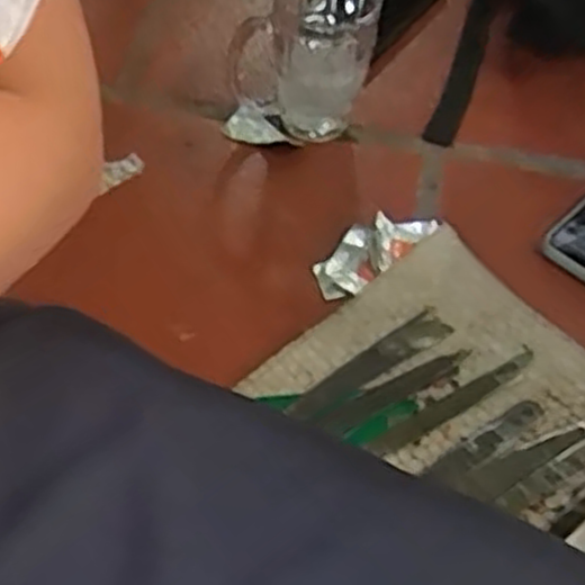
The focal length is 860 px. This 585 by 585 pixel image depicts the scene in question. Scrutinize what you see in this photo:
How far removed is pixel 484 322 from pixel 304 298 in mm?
126

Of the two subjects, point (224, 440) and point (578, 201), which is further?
point (578, 201)

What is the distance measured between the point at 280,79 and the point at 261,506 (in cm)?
46.6

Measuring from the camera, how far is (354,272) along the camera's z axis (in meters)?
0.614

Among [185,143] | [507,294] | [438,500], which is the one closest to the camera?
[438,500]

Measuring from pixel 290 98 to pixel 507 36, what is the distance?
0.714 ft

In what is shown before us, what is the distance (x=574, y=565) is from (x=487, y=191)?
1.469 feet

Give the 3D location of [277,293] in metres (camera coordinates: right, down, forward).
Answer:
(-0.011, 0.002, 0.613)

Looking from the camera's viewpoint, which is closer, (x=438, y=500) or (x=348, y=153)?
(x=438, y=500)

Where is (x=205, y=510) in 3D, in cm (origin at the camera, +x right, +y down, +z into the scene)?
(-2.7, 6.9, 26.4)

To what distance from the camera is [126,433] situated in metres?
0.279

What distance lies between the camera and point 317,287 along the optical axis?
2.020ft

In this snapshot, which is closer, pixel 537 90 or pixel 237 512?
pixel 237 512

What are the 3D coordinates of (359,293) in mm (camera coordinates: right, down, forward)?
(47, 2, 606)

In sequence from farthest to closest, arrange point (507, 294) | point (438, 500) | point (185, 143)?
point (185, 143)
point (507, 294)
point (438, 500)

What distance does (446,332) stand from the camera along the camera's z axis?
23.37 inches

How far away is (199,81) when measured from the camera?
0.753m

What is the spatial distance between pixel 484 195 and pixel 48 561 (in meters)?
0.504

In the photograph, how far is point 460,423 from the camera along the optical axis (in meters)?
0.546

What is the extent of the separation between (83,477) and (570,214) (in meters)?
0.489

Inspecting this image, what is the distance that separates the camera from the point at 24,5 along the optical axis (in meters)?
0.231

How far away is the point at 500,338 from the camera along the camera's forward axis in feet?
1.932

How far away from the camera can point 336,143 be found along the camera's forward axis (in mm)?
699
